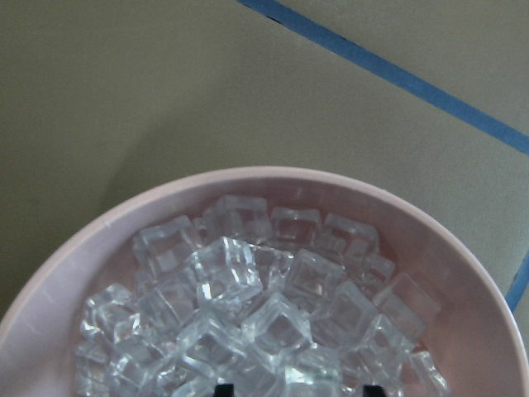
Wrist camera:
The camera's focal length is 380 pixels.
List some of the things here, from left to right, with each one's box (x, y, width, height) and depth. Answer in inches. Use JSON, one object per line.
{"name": "pink bowl", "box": [0, 167, 529, 230], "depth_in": 6.3}
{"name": "clear plastic cube", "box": [80, 284, 63, 61], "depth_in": 6.8}
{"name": "clear plastic cube", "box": [107, 336, 57, 59], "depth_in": 6.6}
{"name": "clear plastic cube", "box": [133, 216, 70, 63], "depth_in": 6.8}
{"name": "clear plastic cube", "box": [138, 269, 60, 67], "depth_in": 6.6}
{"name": "clear plastic cube", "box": [177, 309, 68, 68], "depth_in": 6.5}
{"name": "clear plastic cube", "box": [186, 237, 77, 76], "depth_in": 6.4}
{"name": "clear plastic cube", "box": [203, 195, 69, 49], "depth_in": 7.1}
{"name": "clear plastic cube", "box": [220, 352, 64, 45], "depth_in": 6.7}
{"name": "clear plastic cube", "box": [241, 293, 71, 76], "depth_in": 6.7}
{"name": "clear plastic cube", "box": [250, 245, 44, 47], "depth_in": 7.0}
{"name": "clear plastic cube", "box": [269, 207, 53, 45], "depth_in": 7.2}
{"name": "clear plastic cube", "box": [284, 250, 59, 63], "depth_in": 7.0}
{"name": "clear plastic cube", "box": [284, 343, 58, 46], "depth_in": 6.8}
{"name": "clear plastic cube", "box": [311, 280, 67, 67], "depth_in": 7.0}
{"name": "clear plastic cube", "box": [315, 213, 64, 57], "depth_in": 7.1}
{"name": "clear plastic cube", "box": [355, 254, 41, 45], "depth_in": 7.0}
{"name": "clear plastic cube", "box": [357, 314, 58, 65], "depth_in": 7.0}
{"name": "clear plastic cube", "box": [373, 273, 68, 67], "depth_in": 6.9}
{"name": "clear plastic cube", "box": [401, 351, 51, 46], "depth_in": 7.1}

